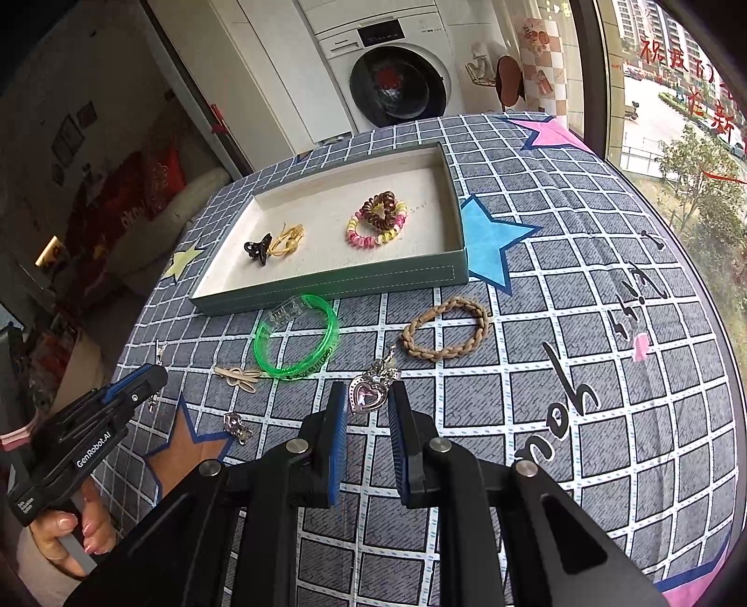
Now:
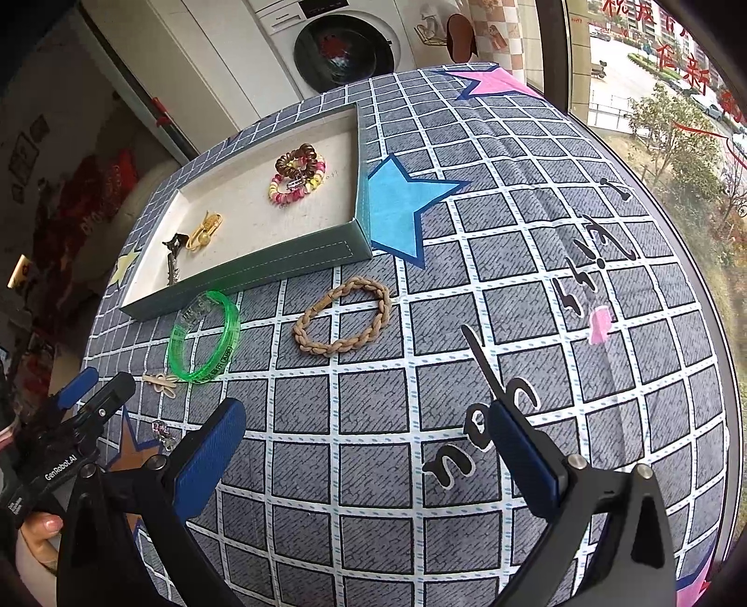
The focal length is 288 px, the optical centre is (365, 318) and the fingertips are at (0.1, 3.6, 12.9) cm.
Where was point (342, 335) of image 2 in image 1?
[446, 344]
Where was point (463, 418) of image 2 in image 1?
[545, 414]
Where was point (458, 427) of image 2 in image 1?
[542, 420]
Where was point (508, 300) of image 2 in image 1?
[576, 325]
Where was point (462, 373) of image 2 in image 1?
[544, 379]
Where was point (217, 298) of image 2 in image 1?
[313, 302]
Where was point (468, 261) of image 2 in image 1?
[545, 293]
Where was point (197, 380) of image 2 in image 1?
[289, 376]
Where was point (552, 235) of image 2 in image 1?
[606, 276]
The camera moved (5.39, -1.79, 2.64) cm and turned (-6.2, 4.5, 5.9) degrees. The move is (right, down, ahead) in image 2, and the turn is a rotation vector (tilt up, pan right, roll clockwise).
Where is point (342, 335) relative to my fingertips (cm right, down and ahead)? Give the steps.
Match in image 1: (446, 344)
Lens distortion: small
Corrected for the turn = (446, 344) rotated by (6.2, -4.5, -5.9) degrees = (423, 305)
Disparity in x = 423 − 342 = 81 px
Pixels from centre = 423 − 365 = 58 px
Depth = (focal length × move right − pixels from centre × move ahead) / disparity = (288 × 5.39 − 58 × 2.64) / 81 = (1552.32 − 153.12) / 81 = 1399.2 / 81 = 17.3 cm
Right of the camera = (x − centre x) × depth / focal length = (342 − 365) × 17.3 / 288 = -1.4 cm
Down from the camera = (y − centre y) × depth / focal length = (335 − 318) × 17.3 / 288 = 1.0 cm
Offset = (right, down, depth) − fingertips = (-1.4, 1.0, 17.3) − (0.1, 3.6, 12.9) = (-1.5, -2.6, 4.4) cm
Is that point where the fingertips would close? no
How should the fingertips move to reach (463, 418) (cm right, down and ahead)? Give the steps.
Match in image 1: (545, 414)
Lens distortion: too large to triangulate
Estimated depth ≈ 12.8 cm
Right of the camera ≈ 4.7 cm
Down from the camera ≈ 4.8 cm
Offset = (right, down, depth) − fingertips = (4.7, 4.8, 12.8) − (0.1, 3.6, 12.9) = (4.6, 1.2, -0.1) cm
Is that point where the fingertips would close? maybe
